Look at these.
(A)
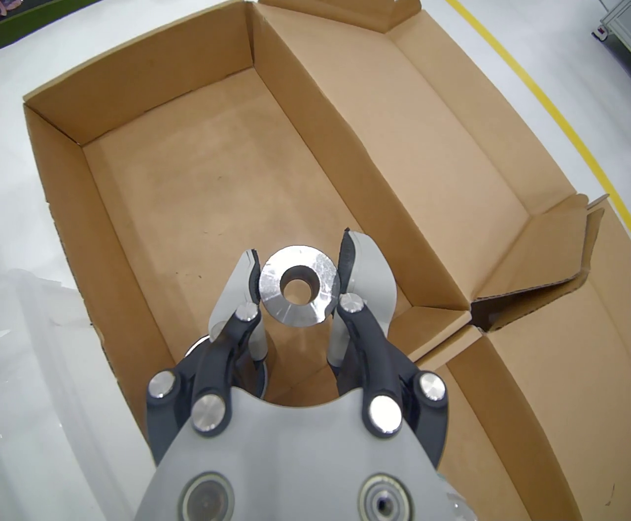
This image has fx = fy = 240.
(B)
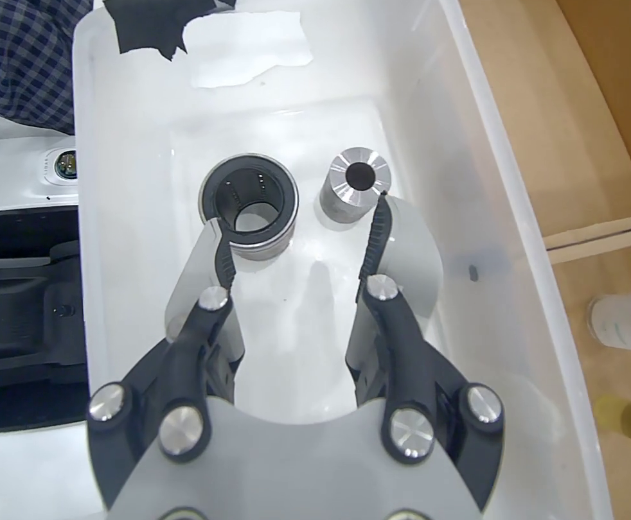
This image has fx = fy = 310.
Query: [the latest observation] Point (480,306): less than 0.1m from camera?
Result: no
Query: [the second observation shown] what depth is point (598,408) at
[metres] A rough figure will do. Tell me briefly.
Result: 0.23m.
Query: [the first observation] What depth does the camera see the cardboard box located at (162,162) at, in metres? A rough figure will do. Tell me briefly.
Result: Estimated at 0.23m.
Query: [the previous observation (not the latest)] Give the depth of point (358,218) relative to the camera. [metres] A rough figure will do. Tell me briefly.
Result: It's 0.22m away.
